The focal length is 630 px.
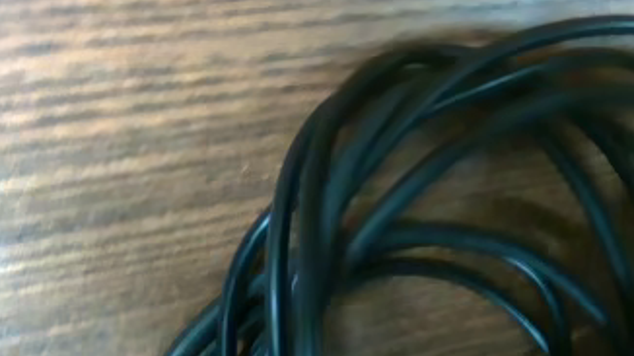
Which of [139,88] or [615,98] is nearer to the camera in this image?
[139,88]

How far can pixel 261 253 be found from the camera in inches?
4.62

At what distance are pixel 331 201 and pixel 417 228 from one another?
0.021m

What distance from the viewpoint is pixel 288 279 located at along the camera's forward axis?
0.359 ft

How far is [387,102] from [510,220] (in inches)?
1.59

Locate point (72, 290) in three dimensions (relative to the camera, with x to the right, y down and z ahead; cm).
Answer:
(-4.3, 2.0, 11.0)

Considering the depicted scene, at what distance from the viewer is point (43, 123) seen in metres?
0.106

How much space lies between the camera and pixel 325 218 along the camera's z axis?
11.1 cm

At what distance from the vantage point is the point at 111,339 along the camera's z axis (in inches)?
4.45

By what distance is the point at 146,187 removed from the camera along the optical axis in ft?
0.366

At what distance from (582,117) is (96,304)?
10.3 cm

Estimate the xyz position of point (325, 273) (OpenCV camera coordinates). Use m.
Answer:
(0.002, 0.017, 0.109)

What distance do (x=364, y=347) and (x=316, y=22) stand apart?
0.212ft

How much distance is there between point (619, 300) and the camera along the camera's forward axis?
145 millimetres

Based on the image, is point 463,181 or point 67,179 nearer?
point 67,179

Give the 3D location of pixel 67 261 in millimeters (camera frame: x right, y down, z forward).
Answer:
(-43, 15, 109)

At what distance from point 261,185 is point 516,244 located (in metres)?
0.054

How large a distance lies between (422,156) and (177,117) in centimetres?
4.8

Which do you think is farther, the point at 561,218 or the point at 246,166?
the point at 561,218

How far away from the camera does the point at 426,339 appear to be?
0.132m

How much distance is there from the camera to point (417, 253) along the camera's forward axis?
129 mm
